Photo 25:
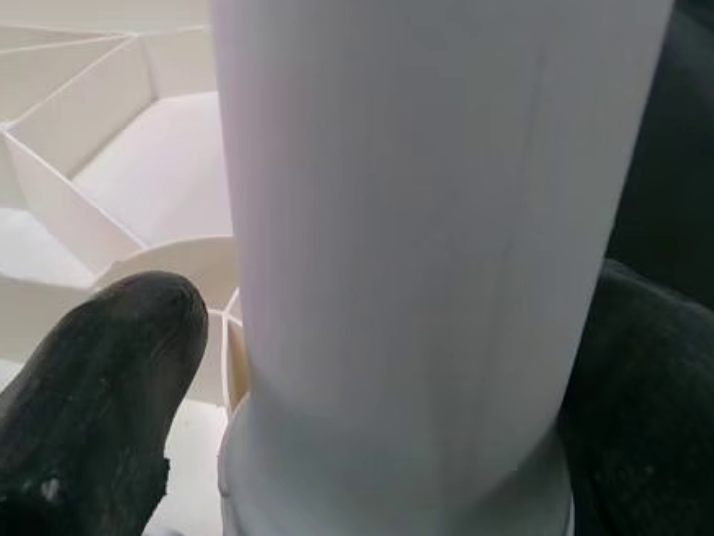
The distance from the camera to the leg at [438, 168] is 2.1 in.
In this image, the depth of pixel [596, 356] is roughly 3.1 in.
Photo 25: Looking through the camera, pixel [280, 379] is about 2.8 in away.
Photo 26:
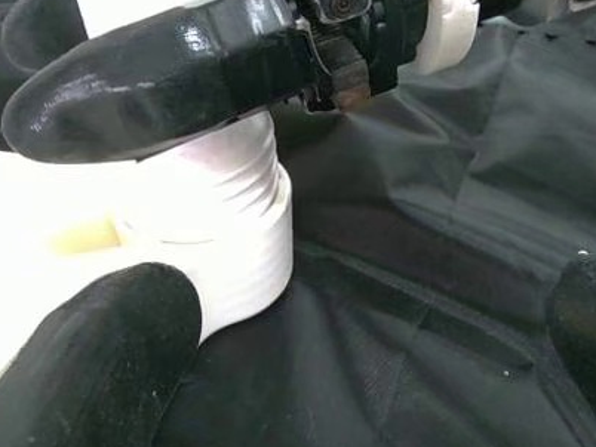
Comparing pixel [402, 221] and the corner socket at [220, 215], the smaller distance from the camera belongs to the corner socket at [220, 215].
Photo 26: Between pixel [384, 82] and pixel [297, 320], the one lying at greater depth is pixel [297, 320].
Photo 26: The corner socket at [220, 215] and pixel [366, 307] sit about 2.4 in from each other.
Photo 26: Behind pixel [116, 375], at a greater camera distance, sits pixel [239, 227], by 4.2 in.
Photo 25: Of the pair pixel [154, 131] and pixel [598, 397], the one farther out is pixel [154, 131].
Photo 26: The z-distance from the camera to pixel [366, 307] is 7.9 in.
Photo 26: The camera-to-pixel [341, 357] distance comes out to 7.3 in.
